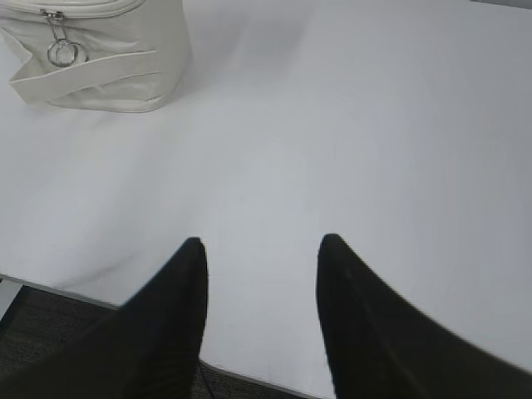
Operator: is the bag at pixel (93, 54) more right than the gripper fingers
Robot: No.
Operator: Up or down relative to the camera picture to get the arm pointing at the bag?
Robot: Go up to aim at the bag.
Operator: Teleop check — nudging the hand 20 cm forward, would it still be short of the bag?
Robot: Yes.
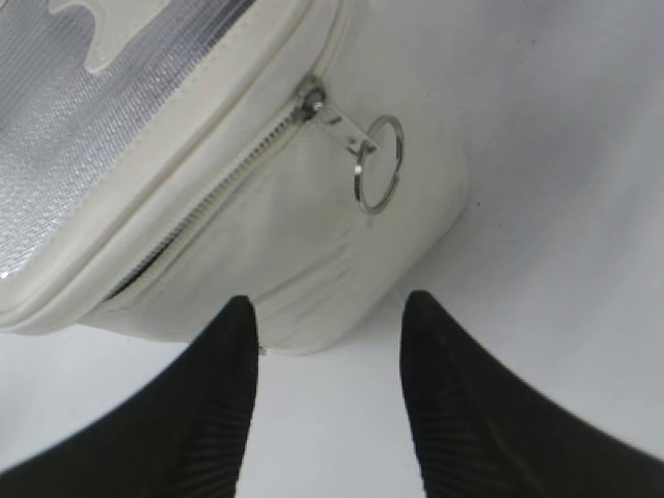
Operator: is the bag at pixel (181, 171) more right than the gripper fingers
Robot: No.
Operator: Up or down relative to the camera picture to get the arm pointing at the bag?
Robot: Go up to aim at the bag.
